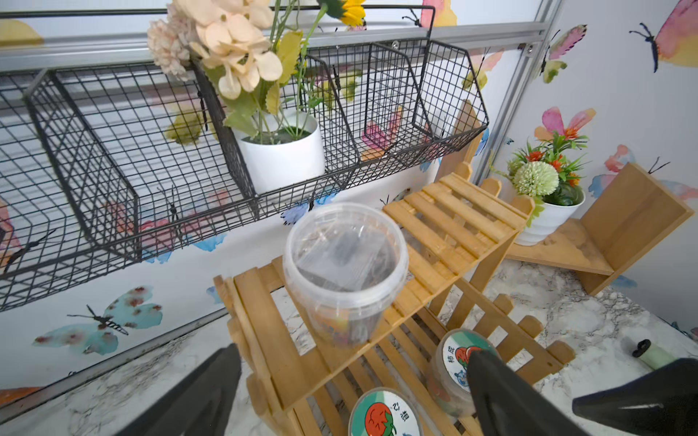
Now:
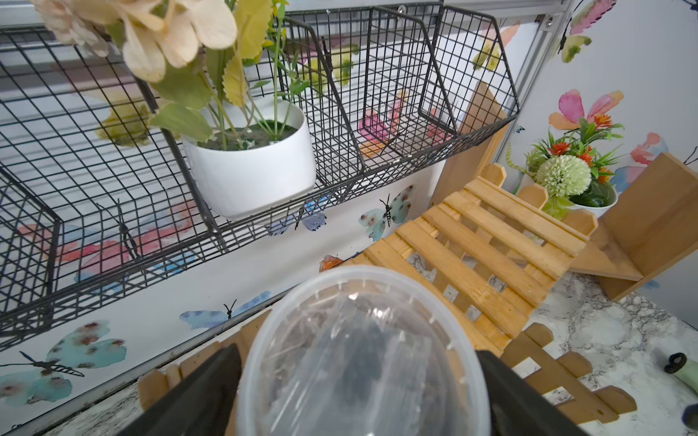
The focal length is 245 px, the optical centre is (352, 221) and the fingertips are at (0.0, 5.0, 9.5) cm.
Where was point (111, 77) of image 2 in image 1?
[184, 94]
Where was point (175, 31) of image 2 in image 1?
[250, 72]
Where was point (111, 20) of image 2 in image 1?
[215, 66]
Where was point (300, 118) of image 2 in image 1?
[314, 125]
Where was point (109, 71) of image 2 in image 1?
[184, 90]
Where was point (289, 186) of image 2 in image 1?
[304, 174]
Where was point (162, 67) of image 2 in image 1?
[239, 91]
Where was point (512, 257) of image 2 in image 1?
[467, 227]
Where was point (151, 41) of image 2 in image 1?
[235, 77]
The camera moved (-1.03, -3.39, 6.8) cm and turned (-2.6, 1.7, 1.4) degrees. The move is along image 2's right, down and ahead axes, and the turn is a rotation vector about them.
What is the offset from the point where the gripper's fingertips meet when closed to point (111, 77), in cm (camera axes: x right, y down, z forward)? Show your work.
In image 1: (184, 94)
Lens distortion: small
With the camera's turn undone = (184, 94) rotated by (2.6, -1.7, -1.4) degrees = (165, 81)
Disparity in x = 165 - 111 = 54 px
Pixels from centre = 165 - 352 = -187 px
Depth = (focal length * move right - pixels from centre * move ahead) / disparity = (245 * (-1.03) - (-187) * 6.8) / 54 = (-252.35 - (-1271.6)) / 54 = 1019.25 / 54 = 18.9 cm
Right of the camera ≈ -18.6 cm
Down from the camera ≈ -10.5 cm
From the fingertips = (right, down, depth) - fingertips = (-18.6, -10.5, 18.9) - (0.0, 5.0, 9.5) = (-18.6, -15.5, 9.4) cm
Between the fingers? no
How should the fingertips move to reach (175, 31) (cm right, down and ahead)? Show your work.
In image 1: (250, 72)
Lens distortion: small
With the camera's turn undone = (250, 72) rotated by (2.6, -1.7, -1.4) degrees = (234, 57)
Disparity in x = 234 - 175 = 59 px
Pixels from centre = 234 - 352 = -118 px
Depth = (focal length * move right - pixels from centre * move ahead) / disparity = (245 * (-1.03) - (-118) * 6.8) / 59 = (-252.35 - (-802.4)) / 59 = 550.05 / 59 = 9.3 cm
Right of the camera ≈ -6.8 cm
Down from the camera ≈ -6.8 cm
From the fingertips = (right, down, depth) - fingertips = (-6.8, -6.8, 9.3) - (0.0, 5.0, 9.5) = (-6.8, -11.8, -0.2) cm
Between the fingers? no
